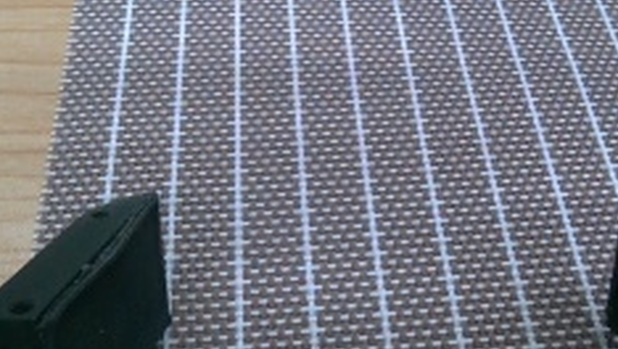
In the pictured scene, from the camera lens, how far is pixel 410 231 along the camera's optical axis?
0.357ft

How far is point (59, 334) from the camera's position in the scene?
0.063 metres

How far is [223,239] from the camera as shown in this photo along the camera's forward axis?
0.358 ft

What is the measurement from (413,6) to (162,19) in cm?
6.0

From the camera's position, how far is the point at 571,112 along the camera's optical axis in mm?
122

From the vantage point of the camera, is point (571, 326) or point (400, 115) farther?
point (400, 115)

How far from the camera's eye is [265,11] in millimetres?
138

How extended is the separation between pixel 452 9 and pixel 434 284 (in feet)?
0.231

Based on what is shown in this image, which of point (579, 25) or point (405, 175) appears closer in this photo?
point (405, 175)

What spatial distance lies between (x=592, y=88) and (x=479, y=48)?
27 mm

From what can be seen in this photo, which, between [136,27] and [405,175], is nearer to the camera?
[405,175]

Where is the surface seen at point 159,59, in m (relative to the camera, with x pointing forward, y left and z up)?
(0.131, 0.033, 0.026)

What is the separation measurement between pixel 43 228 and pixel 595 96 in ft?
0.387

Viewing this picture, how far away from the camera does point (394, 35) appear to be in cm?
13.4

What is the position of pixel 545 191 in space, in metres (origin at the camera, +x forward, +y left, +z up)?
(0.113, -0.048, -0.003)

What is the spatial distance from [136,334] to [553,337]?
0.229 ft

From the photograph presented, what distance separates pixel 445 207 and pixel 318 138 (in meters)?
0.030

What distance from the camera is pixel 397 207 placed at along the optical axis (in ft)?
0.366

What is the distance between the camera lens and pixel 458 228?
0.357 ft

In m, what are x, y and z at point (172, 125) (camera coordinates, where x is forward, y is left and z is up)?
(0.122, 0.028, 0.010)

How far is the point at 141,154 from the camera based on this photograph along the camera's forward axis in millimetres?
119
